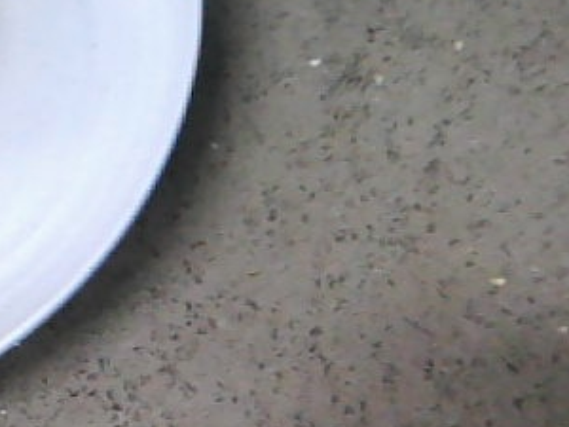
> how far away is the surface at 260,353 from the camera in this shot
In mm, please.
251 millimetres.
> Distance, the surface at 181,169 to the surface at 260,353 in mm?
59 millimetres.
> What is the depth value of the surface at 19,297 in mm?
241 millimetres.
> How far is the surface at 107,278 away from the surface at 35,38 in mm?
77 millimetres.
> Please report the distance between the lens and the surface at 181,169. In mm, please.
270 millimetres.
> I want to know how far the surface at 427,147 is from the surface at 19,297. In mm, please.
119 millimetres.
